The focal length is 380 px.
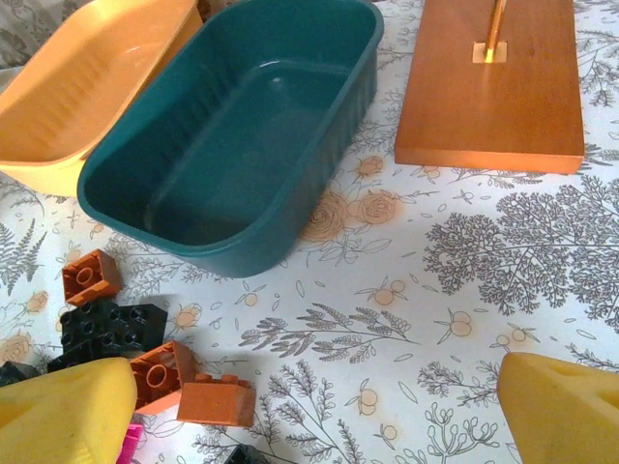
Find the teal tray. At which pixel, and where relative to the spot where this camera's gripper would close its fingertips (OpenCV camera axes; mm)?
(242,145), offset (-63, -111, 239)

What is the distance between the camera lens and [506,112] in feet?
0.873

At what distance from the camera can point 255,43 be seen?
35.5 centimetres

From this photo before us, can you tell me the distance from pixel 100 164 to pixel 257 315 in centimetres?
15.8

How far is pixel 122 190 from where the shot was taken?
0.954ft

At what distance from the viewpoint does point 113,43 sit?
441 mm

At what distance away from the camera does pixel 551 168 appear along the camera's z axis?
9.83 inches

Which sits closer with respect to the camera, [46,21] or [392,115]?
[392,115]

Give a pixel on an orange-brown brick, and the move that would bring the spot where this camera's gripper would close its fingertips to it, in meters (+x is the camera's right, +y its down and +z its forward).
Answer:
(218, 397), offset (-0.051, 0.052, 0.105)

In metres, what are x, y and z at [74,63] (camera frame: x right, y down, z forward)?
(-0.261, -0.185, 0.410)

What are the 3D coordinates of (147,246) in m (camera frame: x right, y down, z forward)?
(-0.133, 0.012, 0.303)

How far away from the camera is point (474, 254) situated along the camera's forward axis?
0.780 feet

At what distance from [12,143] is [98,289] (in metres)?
0.203

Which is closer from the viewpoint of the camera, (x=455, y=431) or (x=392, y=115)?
(x=455, y=431)

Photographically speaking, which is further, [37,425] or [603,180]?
[603,180]

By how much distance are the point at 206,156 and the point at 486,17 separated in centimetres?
27.1

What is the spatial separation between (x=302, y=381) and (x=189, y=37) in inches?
12.84

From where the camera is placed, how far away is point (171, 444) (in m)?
0.222

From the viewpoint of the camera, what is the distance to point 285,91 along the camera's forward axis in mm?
350
